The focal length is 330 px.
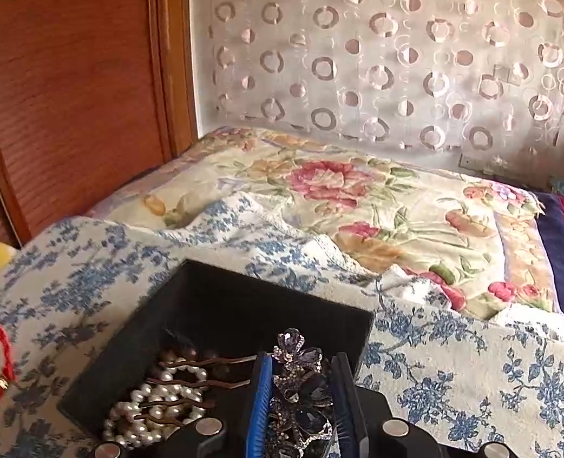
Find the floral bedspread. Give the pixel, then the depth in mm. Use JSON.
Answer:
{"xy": [492, 376], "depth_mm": 186}

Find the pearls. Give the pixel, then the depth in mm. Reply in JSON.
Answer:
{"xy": [145, 412], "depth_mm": 157}

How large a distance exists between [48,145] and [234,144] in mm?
697

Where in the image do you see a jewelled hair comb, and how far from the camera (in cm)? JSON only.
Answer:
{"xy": [297, 397], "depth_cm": 11.5}

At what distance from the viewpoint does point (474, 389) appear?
180 mm

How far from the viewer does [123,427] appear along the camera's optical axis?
0.480ft

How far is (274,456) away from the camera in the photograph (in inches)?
3.99

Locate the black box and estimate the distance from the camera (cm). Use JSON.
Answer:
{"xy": [249, 306], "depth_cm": 20.3}

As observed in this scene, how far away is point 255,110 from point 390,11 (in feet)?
3.468

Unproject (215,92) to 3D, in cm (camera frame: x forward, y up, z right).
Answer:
(210.9, 94.0, -45.1)

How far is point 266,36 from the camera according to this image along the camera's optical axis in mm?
1801

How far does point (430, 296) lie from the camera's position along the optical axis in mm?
558

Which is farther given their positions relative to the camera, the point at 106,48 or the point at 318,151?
the point at 318,151

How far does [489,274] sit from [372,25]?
1.526 m

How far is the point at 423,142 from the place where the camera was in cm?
180.6

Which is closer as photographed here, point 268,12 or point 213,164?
point 213,164

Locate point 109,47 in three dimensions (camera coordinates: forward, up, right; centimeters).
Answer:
(87.4, 61.9, -56.6)

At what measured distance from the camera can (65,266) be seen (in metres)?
0.308

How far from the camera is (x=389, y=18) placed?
149.9cm

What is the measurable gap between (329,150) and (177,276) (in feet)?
3.799

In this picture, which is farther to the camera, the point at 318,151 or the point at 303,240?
the point at 318,151
